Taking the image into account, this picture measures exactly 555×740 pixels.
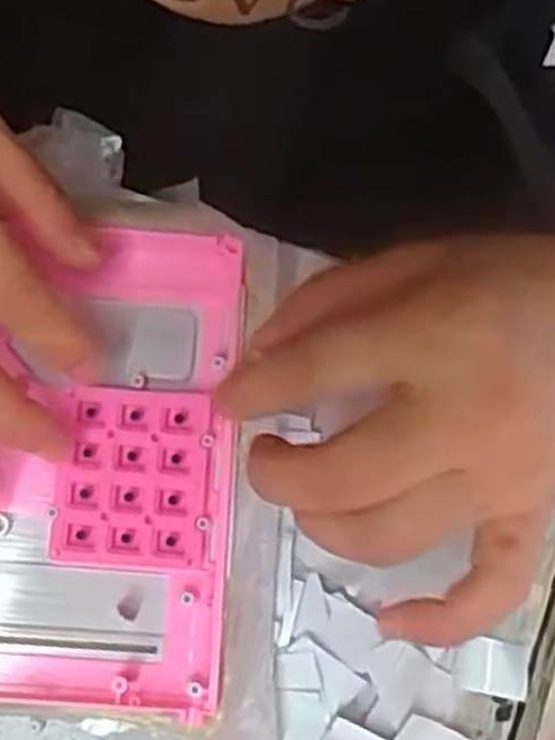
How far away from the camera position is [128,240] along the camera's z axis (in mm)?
318

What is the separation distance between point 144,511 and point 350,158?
0.789 feet

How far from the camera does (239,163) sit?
467 mm

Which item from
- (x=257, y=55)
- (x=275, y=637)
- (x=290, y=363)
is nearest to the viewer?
(x=290, y=363)

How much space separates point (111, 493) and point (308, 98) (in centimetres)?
25.3

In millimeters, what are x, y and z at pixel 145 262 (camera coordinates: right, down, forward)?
(-48, -38, 319)

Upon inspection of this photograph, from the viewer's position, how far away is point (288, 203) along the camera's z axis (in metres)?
0.468

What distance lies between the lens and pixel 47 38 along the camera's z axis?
1.400 ft

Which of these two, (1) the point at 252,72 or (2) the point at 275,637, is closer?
(2) the point at 275,637

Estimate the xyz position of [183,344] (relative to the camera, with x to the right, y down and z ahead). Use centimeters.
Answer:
(-3.5, -0.9, 31.7)

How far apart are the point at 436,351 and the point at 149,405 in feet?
0.351

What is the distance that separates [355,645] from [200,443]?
9.5 centimetres

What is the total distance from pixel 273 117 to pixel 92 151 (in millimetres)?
152

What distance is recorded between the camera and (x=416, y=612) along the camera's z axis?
0.251m

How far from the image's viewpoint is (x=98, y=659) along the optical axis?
288 mm

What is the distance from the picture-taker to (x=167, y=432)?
0.990ft

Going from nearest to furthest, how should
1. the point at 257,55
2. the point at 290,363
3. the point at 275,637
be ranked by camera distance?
the point at 290,363 → the point at 275,637 → the point at 257,55

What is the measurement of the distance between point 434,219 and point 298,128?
0.272 ft

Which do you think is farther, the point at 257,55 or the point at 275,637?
the point at 257,55

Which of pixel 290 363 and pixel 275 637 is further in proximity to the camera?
pixel 275 637

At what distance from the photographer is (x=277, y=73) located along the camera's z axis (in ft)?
1.505

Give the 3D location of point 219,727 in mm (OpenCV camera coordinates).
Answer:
(-20, 117, 284)

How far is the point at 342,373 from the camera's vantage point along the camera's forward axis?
246 mm
